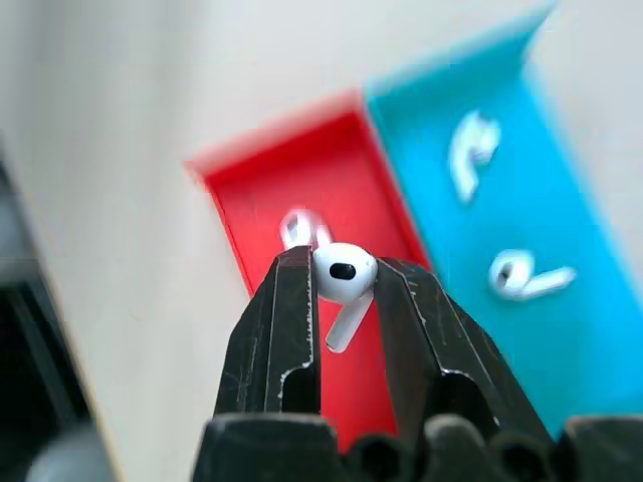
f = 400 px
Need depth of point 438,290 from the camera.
About 3 in from the camera.

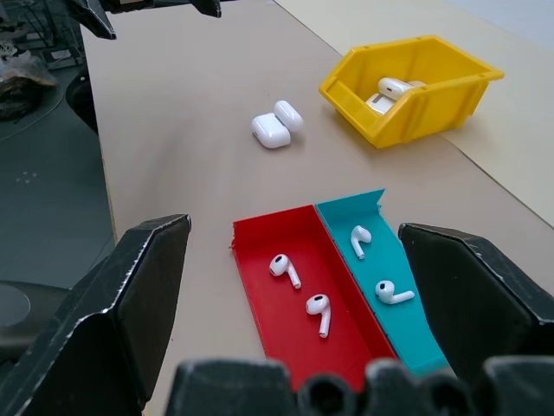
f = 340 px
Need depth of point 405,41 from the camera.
About 17 in from the camera.

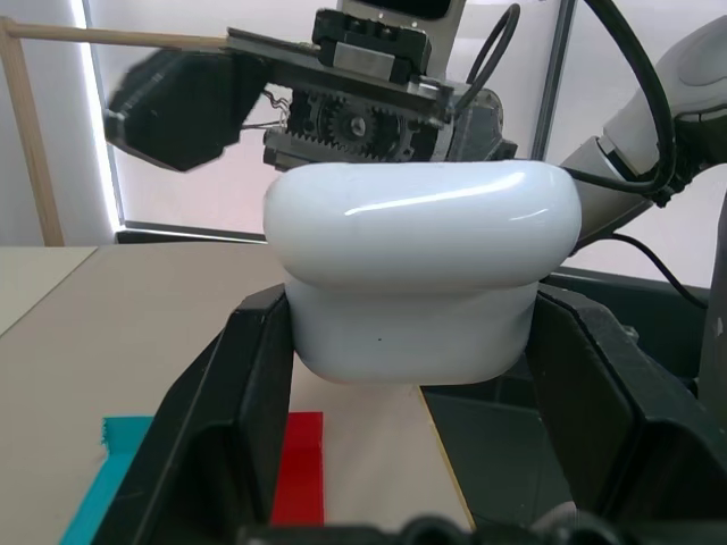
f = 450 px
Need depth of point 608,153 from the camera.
About 12 in from the camera.

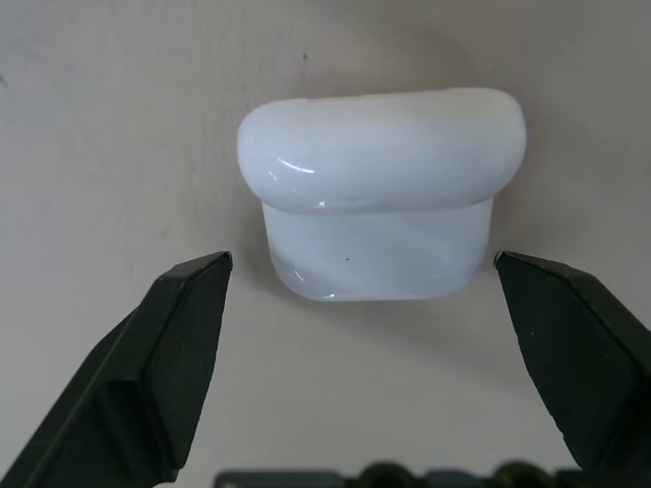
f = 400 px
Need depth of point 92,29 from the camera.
About 3 in from the camera.

